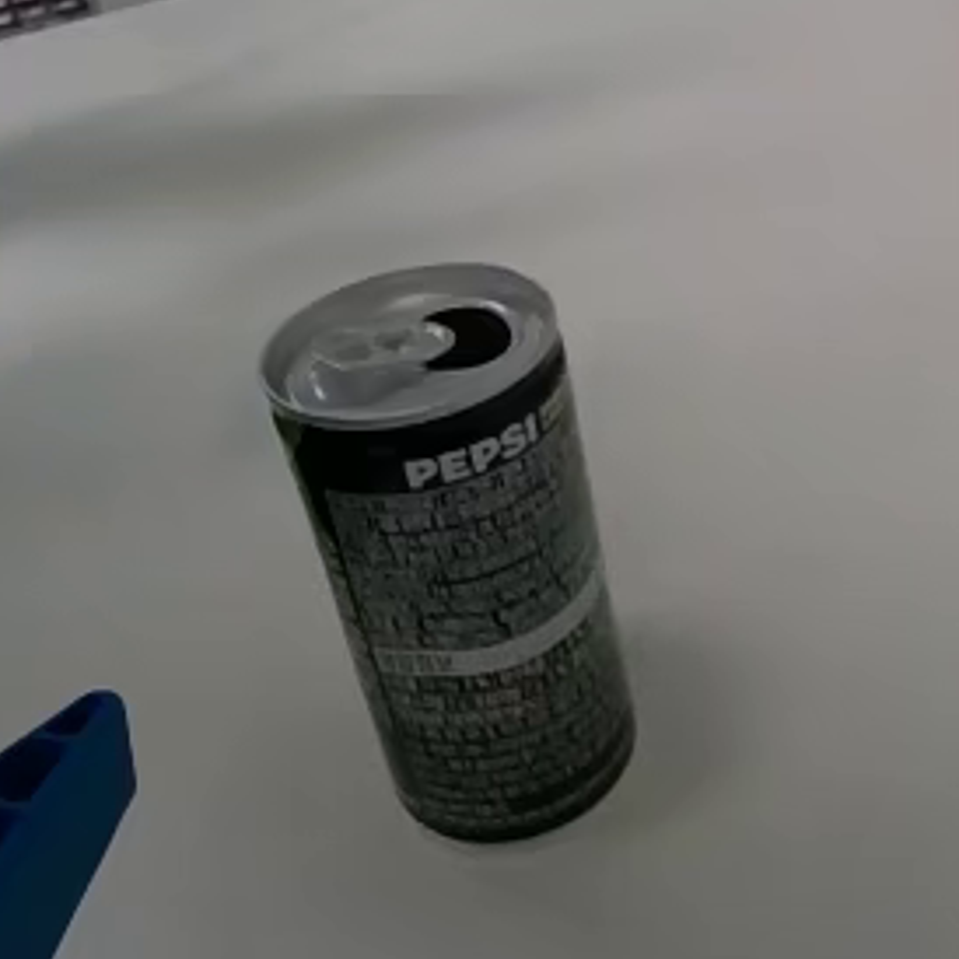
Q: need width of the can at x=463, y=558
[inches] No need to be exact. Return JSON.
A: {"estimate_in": 2}
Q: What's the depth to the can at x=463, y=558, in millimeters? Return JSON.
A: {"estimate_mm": 229}
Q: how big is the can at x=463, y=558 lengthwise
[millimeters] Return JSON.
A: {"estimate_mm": 112}
